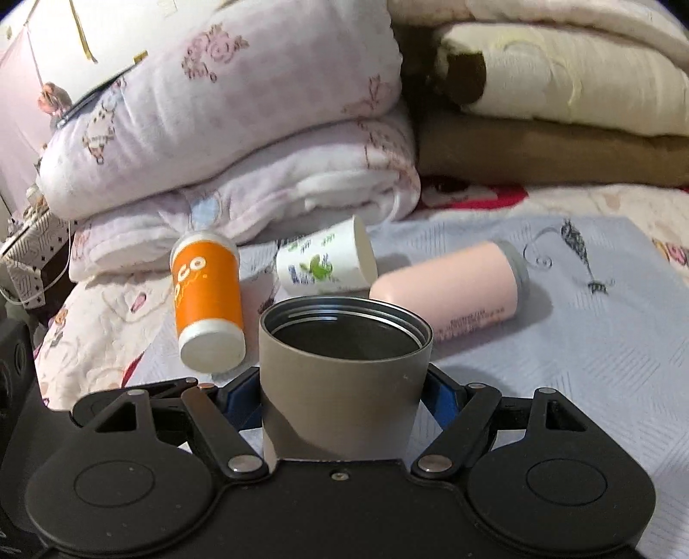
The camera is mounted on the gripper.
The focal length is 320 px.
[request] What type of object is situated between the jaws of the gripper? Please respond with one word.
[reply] Cup
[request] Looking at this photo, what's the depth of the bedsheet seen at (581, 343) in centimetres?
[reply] 19.8 cm.
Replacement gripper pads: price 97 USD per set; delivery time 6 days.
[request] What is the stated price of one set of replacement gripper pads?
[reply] The stated price is 97 USD per set.
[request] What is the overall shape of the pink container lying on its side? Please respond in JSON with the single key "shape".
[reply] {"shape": "cylindrical"}
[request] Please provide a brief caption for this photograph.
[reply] Cups and folded bedding on a bed
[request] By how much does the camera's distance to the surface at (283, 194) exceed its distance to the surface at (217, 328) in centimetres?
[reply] 10.9 cm.
